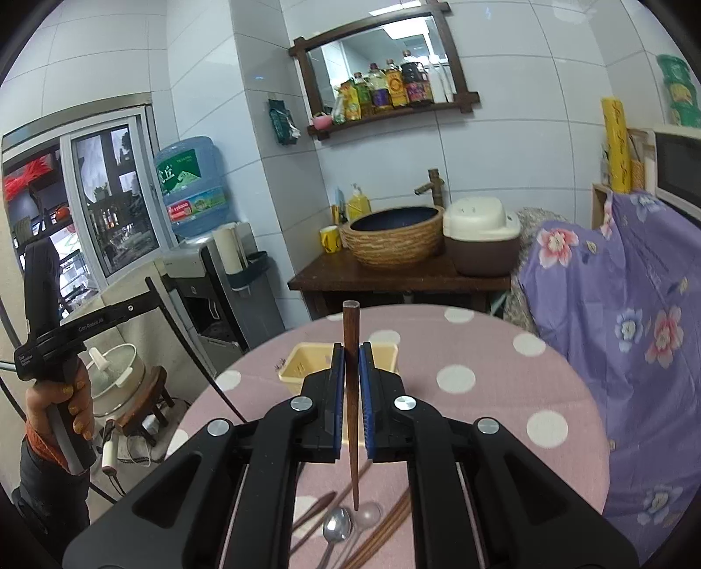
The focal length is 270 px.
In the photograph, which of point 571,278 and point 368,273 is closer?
point 571,278

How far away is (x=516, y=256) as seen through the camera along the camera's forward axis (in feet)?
2.186

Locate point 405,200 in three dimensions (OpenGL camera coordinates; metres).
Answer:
(0.248, 0.371, -1.167)

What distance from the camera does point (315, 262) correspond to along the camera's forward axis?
45.70 inches

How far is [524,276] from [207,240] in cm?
105.4

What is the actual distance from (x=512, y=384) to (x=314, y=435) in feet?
1.452

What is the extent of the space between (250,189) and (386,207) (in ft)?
2.017

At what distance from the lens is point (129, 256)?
2.906ft

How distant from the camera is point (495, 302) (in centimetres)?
75.9

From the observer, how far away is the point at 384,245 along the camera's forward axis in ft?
2.749

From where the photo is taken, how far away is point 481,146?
0.919m

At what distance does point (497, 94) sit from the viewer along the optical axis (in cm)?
77.2

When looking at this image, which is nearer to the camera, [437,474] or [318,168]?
[437,474]

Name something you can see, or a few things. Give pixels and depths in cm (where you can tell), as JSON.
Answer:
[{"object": "pink polka-dot tabletop", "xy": [481, 350], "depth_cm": 47.4}, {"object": "silver metal spoon", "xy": [336, 532]}]

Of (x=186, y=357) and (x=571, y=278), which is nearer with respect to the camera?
(x=571, y=278)

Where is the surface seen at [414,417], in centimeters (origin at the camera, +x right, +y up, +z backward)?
(1.8, -3.9, -7.0)

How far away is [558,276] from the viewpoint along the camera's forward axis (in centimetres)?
57.5

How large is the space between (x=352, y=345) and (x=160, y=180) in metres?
1.088
